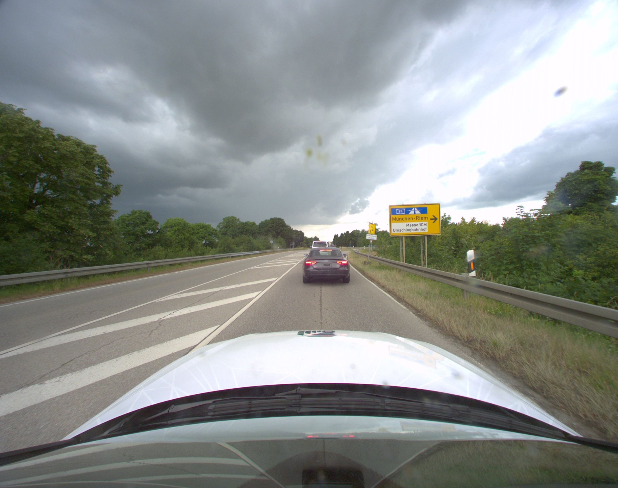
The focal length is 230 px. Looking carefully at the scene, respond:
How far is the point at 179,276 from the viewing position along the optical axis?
38.1 ft

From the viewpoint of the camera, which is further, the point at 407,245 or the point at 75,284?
the point at 407,245

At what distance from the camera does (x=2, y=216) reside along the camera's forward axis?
1137 centimetres

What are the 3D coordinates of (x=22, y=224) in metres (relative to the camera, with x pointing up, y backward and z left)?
(0.84, -10.86, 13.67)

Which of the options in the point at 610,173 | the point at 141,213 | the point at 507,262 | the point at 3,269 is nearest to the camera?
the point at 507,262

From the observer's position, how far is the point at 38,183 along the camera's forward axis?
42.1ft

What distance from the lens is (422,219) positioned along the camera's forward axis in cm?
1105

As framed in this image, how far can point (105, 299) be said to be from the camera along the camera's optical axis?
6697mm

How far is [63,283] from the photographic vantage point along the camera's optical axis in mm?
8389

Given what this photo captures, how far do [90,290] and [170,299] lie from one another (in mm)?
4213

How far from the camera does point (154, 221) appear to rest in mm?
43496

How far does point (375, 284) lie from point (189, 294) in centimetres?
620

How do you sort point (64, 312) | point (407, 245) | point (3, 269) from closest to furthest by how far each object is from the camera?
1. point (64, 312)
2. point (3, 269)
3. point (407, 245)

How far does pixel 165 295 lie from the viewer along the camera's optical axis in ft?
23.7

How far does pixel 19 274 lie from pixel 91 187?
6.31 m

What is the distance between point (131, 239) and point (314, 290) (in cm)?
4437

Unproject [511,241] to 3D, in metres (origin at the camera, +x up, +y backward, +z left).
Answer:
(0.04, -6.17, -5.29)

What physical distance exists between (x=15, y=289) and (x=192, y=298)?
22.2ft

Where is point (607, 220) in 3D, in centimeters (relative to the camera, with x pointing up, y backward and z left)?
(121, -1253, -1593)

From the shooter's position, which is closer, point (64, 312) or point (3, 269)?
point (64, 312)

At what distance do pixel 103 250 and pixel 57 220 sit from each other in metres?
2.59

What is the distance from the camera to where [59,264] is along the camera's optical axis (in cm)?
1150

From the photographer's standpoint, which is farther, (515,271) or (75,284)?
(75,284)
